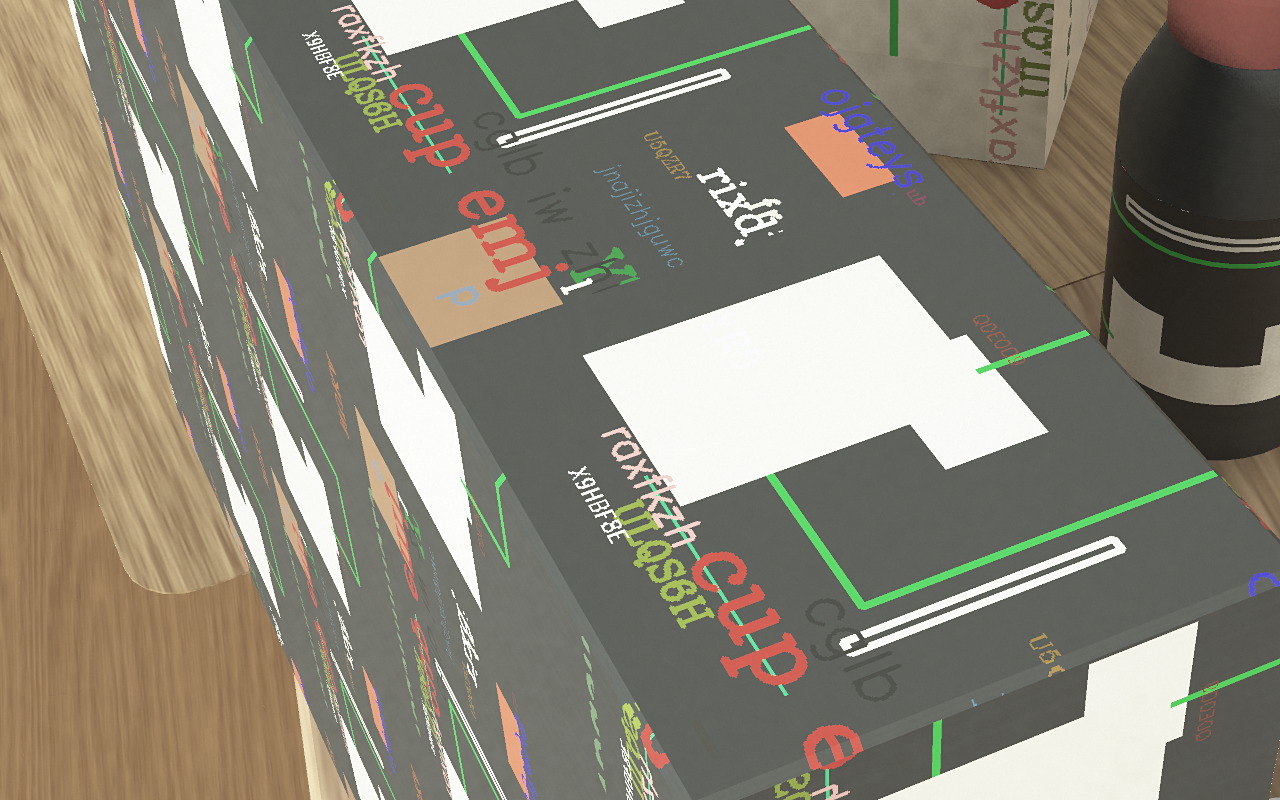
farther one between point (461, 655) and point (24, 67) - point (24, 67)
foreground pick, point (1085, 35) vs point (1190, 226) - point (1190, 226)
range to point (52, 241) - 21.4 in
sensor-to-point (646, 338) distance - 8.4 in
